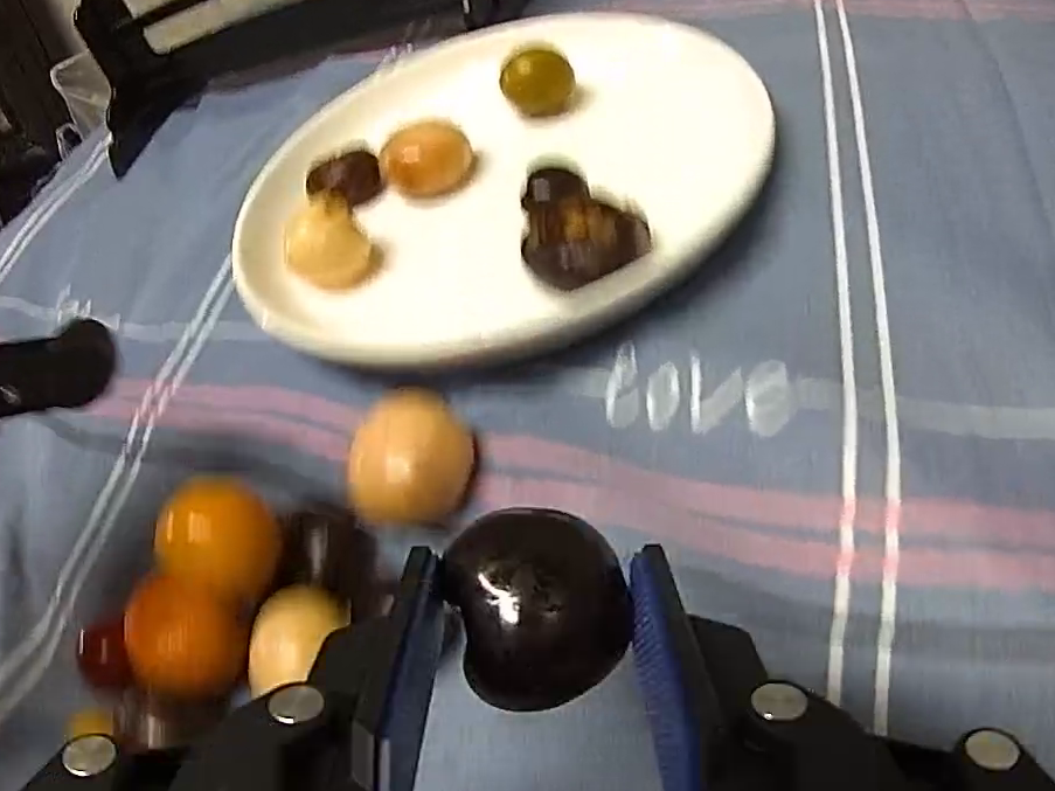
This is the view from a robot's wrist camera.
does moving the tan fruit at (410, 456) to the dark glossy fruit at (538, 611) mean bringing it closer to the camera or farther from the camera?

closer

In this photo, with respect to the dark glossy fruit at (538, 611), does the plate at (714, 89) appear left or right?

right

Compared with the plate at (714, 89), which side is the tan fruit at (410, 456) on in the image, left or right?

left

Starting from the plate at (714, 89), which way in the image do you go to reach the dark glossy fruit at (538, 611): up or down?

down

